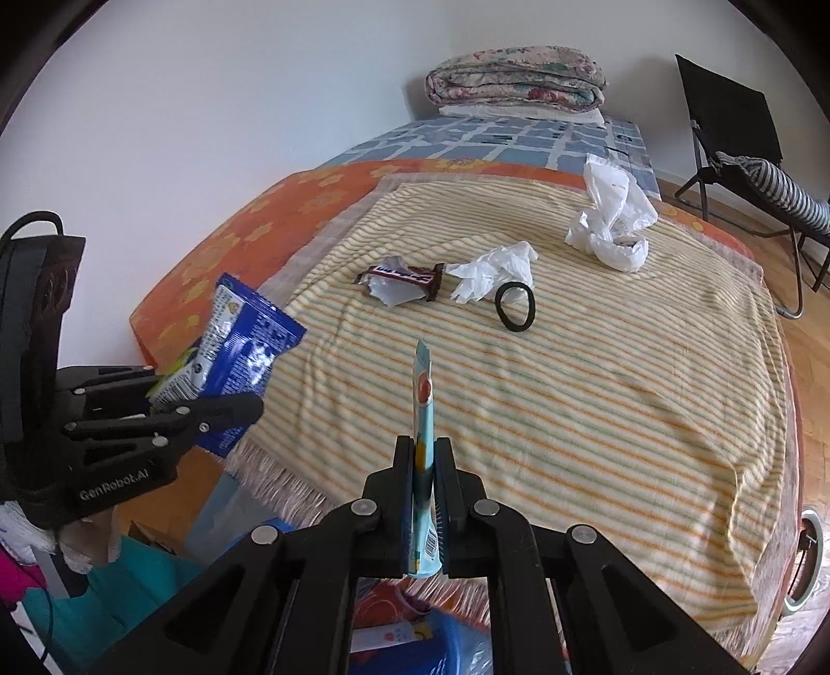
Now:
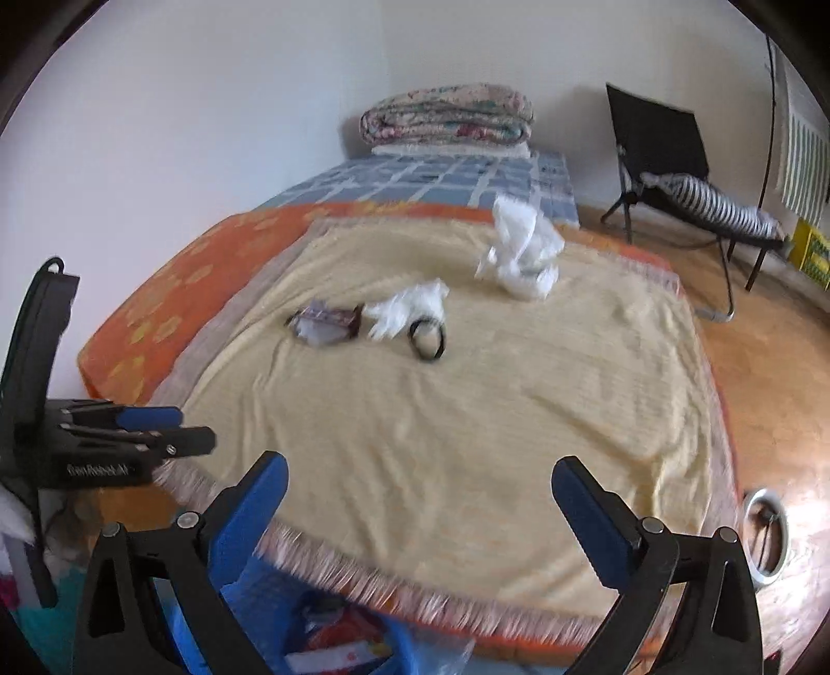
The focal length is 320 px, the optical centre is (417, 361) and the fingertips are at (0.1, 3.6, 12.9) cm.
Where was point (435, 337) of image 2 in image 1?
[525, 304]
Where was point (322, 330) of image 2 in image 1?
[397, 289]
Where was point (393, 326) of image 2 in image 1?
[479, 289]
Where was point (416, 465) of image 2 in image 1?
[496, 452]
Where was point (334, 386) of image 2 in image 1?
[408, 354]
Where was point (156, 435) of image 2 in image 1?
[184, 414]
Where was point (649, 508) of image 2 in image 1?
[724, 523]
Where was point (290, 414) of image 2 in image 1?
[356, 383]
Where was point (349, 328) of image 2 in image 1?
[427, 289]
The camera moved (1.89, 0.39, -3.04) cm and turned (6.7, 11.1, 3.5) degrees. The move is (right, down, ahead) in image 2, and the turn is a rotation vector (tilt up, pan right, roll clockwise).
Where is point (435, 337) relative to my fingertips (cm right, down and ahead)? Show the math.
In image 1: (525, 304)
Lens distortion: too large to triangulate
Estimated depth ≈ 32.2 cm
Right of the camera = (x − centre x) × depth / focal length = (435 − 417) × 32.2 / 320 = 1.8 cm
Down from the camera = (y − centre y) × depth / focal length = (337 − 361) × 32.2 / 320 = -2.4 cm
Offset = (right, down, depth) − fingertips = (1.8, -2.4, 32.2) − (0.1, 3.6, 12.9) = (1.7, -6.0, 19.3) cm
Would the fingertips close on that exact spot? no
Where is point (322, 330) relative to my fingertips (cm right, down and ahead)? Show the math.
In image 1: (397, 289)
Lens distortion: small
Corrected for the turn = (397, 289) rotated by (-6.7, -11.1, -3.5) degrees = (331, 329)
Disparity in x = 331 − 322 = 9 px, too small to triangulate
Estimated depth ≈ 32.6 cm
Right of the camera ≈ -10.1 cm
Down from the camera ≈ -3.2 cm
Offset = (right, down, depth) − fingertips = (-10.1, -3.2, 32.6) − (0.1, 3.6, 12.9) = (-10.2, -6.8, 19.7) cm
Would the fingertips close on that exact spot? no
